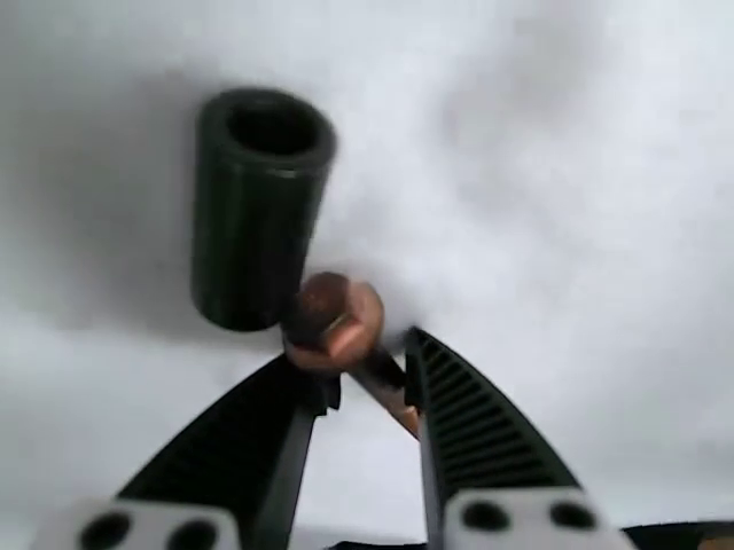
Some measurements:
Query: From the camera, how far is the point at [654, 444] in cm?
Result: 17.4
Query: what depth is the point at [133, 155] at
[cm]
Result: 8.0
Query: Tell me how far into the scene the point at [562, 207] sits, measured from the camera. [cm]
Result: 9.2
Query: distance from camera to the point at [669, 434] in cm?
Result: 16.9
